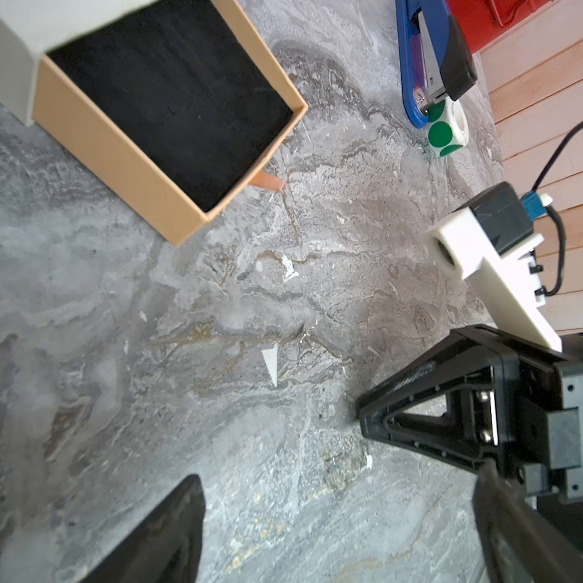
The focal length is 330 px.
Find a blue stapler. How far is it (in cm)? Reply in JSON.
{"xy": [437, 63], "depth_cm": 30.4}
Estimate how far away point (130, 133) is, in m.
0.11
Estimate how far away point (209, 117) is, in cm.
13.2
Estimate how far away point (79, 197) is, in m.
0.12
